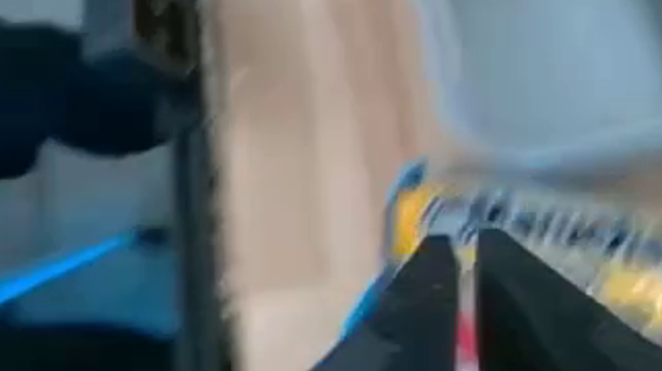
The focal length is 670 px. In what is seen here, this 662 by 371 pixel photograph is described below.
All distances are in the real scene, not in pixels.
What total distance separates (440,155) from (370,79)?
49mm

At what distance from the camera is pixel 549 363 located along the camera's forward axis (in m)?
0.064

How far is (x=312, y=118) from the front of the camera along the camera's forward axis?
1.010 feet

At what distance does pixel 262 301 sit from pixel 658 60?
19.4cm

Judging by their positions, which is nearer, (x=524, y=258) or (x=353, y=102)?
(x=524, y=258)

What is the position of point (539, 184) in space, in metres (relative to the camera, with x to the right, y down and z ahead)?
(0.084, 0.000, 0.263)

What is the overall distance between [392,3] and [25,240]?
1.084 m

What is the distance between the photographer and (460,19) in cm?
29.0

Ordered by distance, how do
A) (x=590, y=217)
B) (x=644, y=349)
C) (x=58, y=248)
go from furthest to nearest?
(x=58, y=248) → (x=590, y=217) → (x=644, y=349)

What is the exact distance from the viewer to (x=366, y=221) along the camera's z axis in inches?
11.33

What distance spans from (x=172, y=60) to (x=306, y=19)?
0.065 m

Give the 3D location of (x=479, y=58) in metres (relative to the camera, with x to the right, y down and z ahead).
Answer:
(0.064, -0.055, 0.283)

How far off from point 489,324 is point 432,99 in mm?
210

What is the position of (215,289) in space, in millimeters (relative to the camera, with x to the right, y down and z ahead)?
(-50, 46, 306)

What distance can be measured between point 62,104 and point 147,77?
1.682ft

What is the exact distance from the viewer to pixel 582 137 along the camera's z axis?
25.9cm

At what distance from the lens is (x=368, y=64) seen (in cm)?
30.3

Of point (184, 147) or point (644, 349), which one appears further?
point (184, 147)

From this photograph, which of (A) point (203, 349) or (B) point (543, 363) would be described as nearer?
(B) point (543, 363)

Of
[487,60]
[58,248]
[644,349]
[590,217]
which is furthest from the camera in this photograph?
[58,248]

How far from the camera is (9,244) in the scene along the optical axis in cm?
123.0

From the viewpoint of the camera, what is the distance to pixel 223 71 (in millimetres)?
331

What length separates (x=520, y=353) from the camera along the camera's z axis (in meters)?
0.073
